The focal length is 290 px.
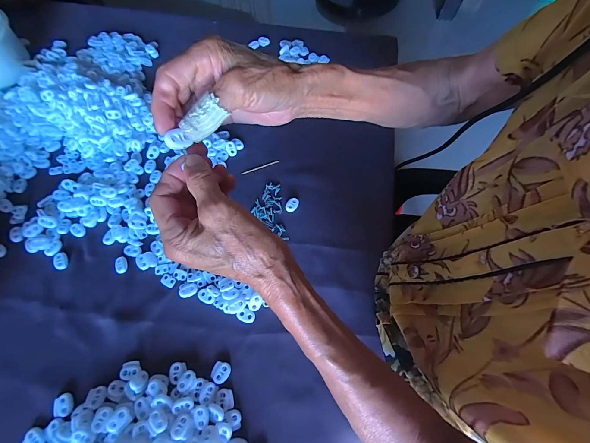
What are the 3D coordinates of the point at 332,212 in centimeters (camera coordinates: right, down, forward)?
(5.4, -1.4, 42.7)

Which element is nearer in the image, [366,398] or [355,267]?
[366,398]

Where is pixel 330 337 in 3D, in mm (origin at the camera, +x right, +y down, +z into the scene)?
(26, 85, 215)

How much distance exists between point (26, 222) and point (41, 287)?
0.326ft

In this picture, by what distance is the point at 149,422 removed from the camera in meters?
0.297

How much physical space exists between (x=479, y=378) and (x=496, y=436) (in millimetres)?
38

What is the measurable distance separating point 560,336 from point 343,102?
235 mm

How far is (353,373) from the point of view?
212mm

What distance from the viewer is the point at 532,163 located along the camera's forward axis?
0.219m

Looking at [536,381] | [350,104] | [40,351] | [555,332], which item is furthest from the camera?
[40,351]

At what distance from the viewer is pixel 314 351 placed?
208 millimetres

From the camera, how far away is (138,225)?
0.397m

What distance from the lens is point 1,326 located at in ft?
1.128

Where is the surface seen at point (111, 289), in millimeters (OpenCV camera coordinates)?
(-230, 85, 367)

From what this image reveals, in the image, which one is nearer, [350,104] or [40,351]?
[350,104]

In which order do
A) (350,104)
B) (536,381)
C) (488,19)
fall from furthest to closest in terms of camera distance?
1. (488,19)
2. (350,104)
3. (536,381)

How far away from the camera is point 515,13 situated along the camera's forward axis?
1.895 metres

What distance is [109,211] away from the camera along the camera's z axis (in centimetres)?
40.9

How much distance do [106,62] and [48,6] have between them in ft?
0.754

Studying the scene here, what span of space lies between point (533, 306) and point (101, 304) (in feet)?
1.404

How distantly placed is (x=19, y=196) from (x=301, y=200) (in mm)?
404

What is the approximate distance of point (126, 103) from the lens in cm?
46.5

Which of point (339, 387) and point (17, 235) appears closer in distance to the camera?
point (339, 387)
